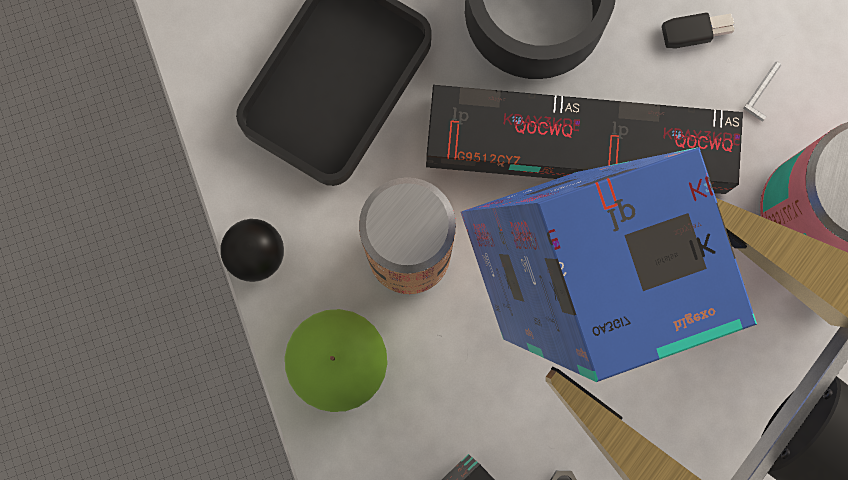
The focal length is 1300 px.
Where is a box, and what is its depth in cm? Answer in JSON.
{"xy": [572, 134], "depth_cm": 81.4}
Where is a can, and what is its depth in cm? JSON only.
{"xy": [407, 234], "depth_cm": 70.8}
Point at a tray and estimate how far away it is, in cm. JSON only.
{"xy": [334, 83], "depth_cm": 85.3}
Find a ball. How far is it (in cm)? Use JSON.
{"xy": [252, 250], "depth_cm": 80.2}
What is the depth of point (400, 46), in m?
0.856
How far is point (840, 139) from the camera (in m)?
0.740
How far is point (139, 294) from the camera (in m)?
1.711
